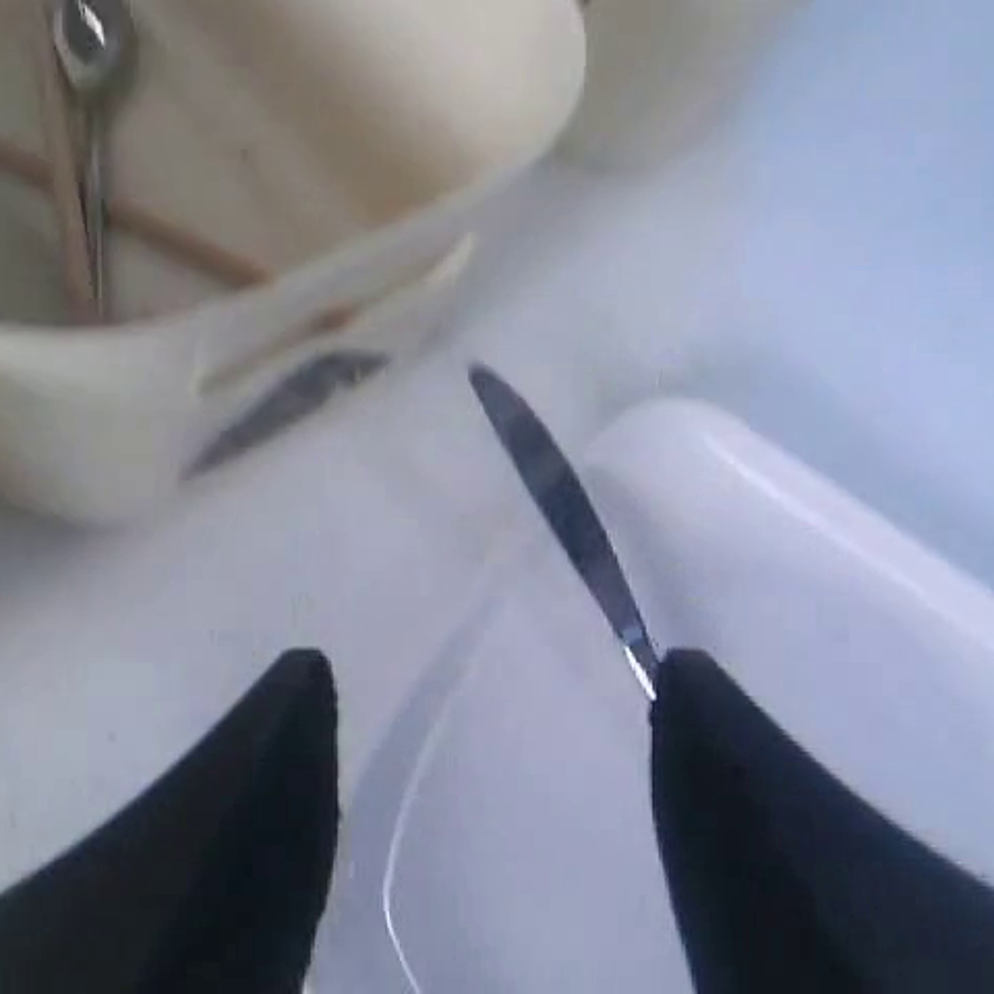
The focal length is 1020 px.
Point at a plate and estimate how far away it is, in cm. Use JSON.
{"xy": [899, 624], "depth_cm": 35.4}
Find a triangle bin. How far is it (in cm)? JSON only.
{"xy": [94, 425], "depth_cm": 21.4}
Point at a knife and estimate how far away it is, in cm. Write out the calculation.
Location: (551, 508)
Edge pixels: (488, 369), (657, 668)
Span in the image = √((657 - 488)² + (668 - 369)²) = 343 px
Actual span ≈ 12.0 cm
Depth = focal length × actual span / span in the image = 1020 × 12.0 / 343 = 35.7 cm
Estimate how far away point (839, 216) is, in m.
0.44
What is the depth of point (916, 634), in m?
0.35
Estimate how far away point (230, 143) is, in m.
0.37
